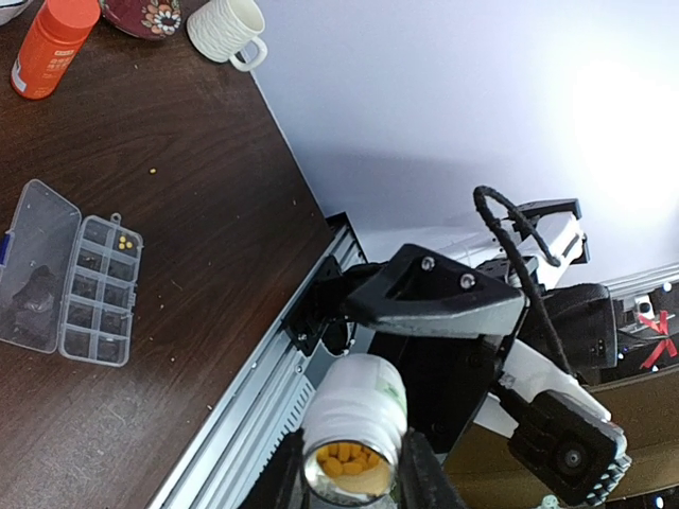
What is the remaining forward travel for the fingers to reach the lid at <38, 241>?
137mm

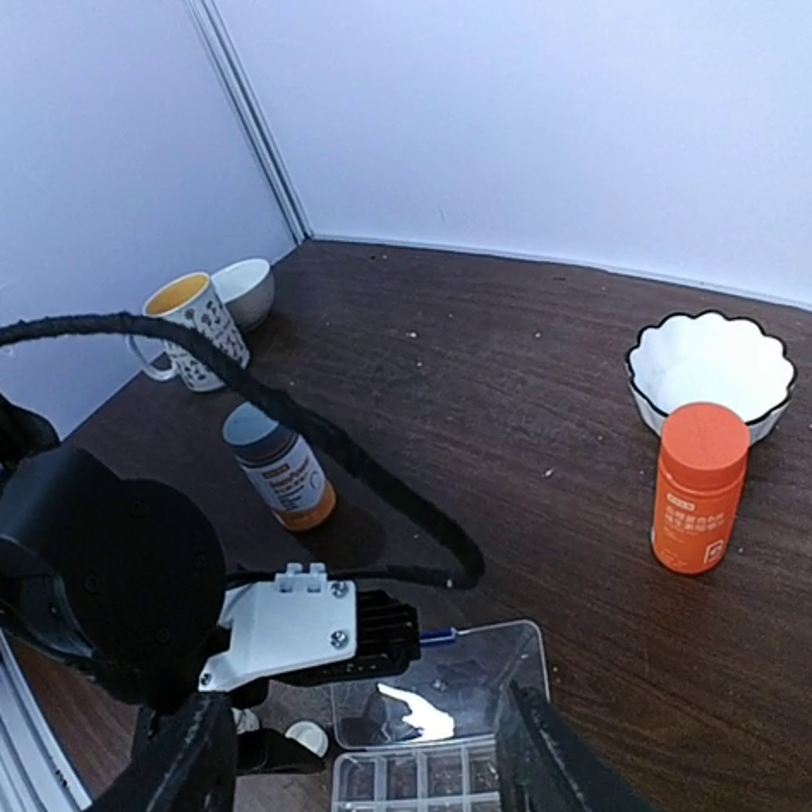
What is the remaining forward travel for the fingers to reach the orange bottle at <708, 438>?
183mm

